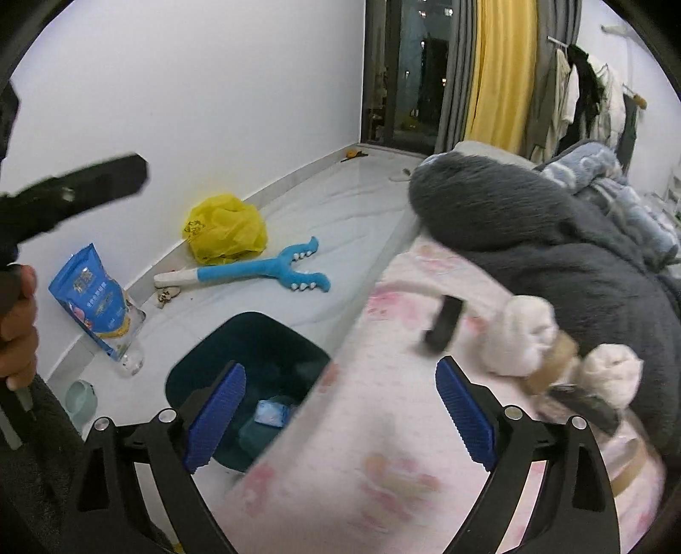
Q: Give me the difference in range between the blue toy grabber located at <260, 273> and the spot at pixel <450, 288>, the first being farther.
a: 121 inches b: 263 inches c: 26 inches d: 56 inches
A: c
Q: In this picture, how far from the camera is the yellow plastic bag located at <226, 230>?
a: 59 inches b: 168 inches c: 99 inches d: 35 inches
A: d
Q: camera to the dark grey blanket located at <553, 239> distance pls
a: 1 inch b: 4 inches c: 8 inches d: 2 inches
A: c
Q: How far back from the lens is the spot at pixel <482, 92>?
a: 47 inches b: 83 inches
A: a
